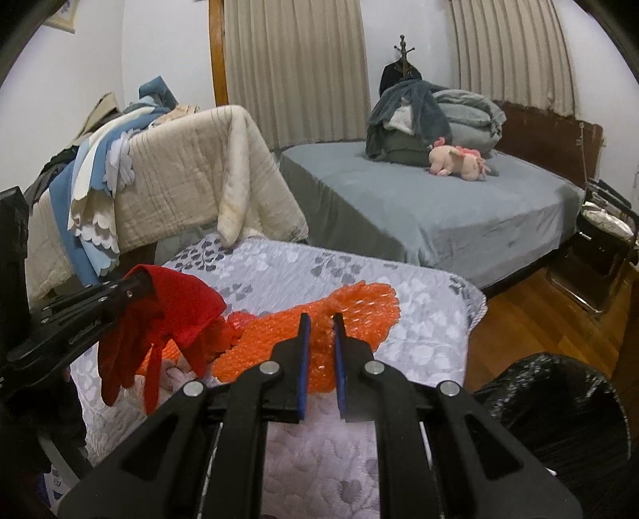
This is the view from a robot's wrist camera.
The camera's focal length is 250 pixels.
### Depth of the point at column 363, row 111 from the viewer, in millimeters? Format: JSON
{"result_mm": 2275}

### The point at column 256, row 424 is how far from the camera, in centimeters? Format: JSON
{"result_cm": 5.2}

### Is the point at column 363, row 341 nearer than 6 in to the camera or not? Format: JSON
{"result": true}

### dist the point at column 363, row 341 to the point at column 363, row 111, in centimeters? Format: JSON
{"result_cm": 277.6}

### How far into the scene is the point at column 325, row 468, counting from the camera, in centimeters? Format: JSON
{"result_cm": 15.8}

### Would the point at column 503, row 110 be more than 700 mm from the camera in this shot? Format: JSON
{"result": true}

